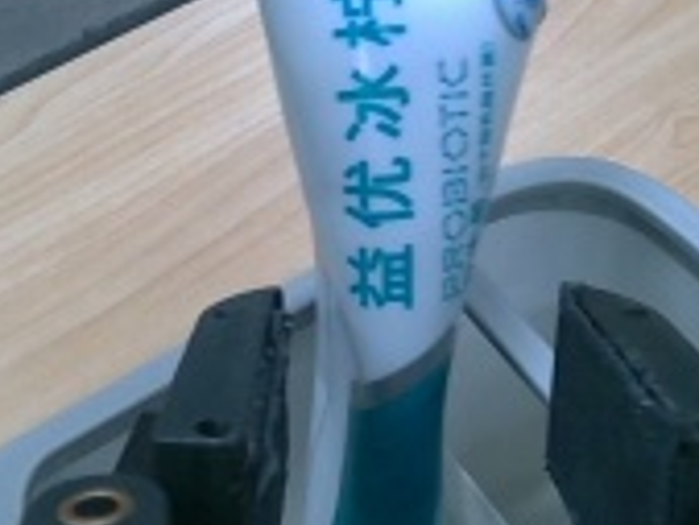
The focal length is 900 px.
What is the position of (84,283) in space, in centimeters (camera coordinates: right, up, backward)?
(-8.8, -0.7, -29.6)

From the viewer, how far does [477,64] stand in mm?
84

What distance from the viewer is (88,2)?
4.714 ft

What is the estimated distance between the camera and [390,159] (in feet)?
0.275

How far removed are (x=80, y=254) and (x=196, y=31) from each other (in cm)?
11.7

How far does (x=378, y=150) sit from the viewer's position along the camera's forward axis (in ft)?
0.275

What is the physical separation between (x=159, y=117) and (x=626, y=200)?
229 millimetres

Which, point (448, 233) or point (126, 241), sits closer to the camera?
point (448, 233)

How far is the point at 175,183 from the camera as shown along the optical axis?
12.56 inches

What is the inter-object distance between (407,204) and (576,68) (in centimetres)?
26.5

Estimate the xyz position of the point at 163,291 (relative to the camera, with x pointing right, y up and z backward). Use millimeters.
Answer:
(-61, -10, -291)

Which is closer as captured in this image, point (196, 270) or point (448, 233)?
point (448, 233)

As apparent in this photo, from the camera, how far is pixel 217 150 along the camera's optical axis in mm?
326

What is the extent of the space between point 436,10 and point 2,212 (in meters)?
0.272

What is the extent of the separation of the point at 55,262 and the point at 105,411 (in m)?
0.182

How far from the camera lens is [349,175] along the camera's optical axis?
8.5 centimetres

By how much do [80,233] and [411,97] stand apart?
9.72 inches

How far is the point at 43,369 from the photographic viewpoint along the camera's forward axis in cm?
27.7

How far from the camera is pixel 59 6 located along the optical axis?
4.730ft

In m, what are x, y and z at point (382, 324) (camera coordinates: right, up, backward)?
(0.003, -0.006, -0.087)
